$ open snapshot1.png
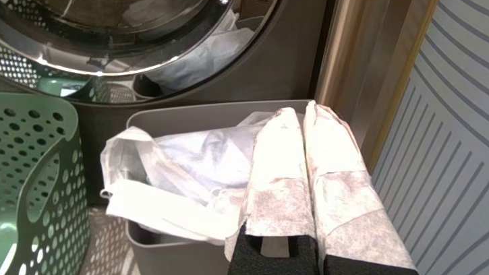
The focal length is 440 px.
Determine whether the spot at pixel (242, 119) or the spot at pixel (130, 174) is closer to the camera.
the spot at pixel (130, 174)

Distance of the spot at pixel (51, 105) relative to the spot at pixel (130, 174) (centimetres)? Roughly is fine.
around 21 centimeters

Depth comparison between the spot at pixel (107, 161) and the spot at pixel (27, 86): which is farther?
the spot at pixel (27, 86)

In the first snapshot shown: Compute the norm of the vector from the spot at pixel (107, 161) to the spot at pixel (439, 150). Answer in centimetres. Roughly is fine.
around 46 centimeters

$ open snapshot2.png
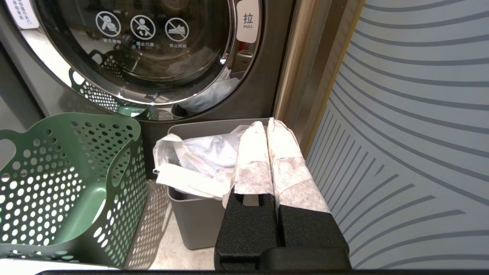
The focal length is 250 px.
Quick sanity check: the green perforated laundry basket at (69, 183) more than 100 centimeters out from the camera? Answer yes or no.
no

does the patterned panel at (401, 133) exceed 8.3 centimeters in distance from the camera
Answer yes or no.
yes

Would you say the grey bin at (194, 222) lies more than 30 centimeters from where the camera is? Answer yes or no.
yes

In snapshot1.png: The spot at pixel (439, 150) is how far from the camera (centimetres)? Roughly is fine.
around 26 centimeters

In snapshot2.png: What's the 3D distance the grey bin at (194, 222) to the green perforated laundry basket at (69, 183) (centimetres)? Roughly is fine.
around 46 centimeters

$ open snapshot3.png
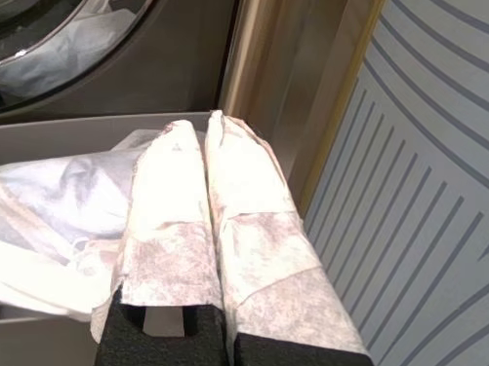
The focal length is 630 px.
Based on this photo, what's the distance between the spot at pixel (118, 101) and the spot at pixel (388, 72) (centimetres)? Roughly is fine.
around 48 centimeters

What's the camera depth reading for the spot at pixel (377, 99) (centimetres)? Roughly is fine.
around 30 centimeters

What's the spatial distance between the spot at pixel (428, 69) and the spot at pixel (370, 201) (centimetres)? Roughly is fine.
around 8 centimeters

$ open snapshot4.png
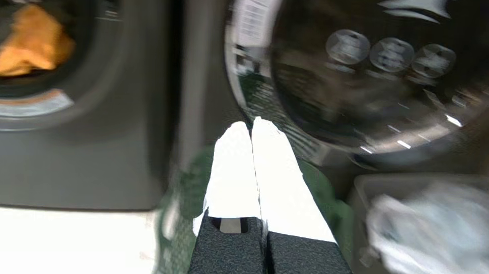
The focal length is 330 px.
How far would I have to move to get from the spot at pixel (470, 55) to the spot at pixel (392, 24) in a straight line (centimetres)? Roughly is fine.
around 15 centimeters

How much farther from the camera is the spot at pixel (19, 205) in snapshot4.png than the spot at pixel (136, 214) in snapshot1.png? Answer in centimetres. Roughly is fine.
26 centimeters

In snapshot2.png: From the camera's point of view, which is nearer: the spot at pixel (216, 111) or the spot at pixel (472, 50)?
the spot at pixel (472, 50)

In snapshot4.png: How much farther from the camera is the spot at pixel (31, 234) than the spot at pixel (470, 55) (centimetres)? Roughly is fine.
around 23 centimeters

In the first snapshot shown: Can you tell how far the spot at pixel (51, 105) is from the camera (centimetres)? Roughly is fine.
around 72 centimeters

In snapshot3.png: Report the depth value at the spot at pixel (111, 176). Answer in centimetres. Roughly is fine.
around 62 centimeters

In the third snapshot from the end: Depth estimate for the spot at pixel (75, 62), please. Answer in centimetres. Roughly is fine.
around 58 centimeters

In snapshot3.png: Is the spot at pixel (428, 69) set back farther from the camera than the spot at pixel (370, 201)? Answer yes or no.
no

